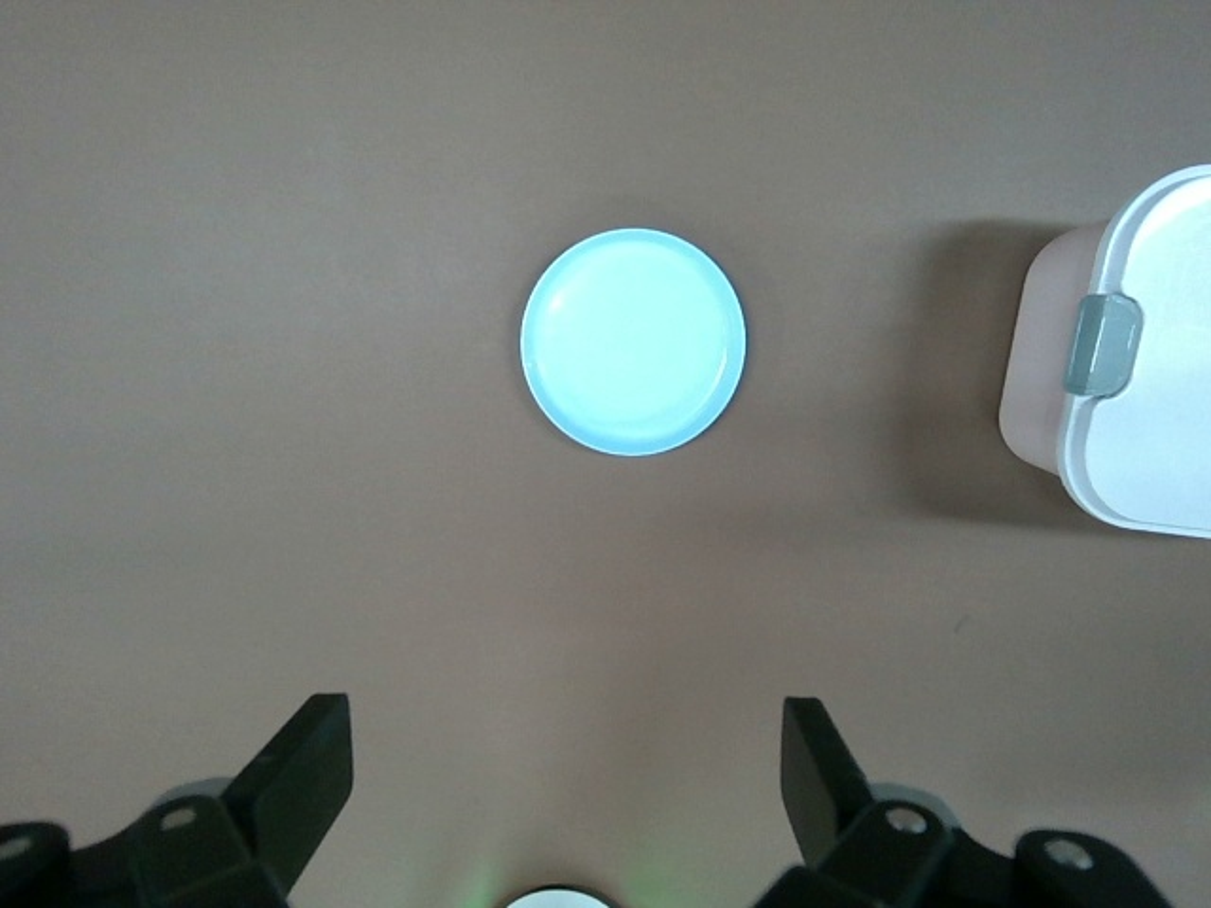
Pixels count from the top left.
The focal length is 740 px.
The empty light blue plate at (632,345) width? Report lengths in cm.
about 18.5 cm

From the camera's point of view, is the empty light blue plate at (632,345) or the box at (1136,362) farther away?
the empty light blue plate

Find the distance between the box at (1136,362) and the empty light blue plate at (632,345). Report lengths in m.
about 0.353 m

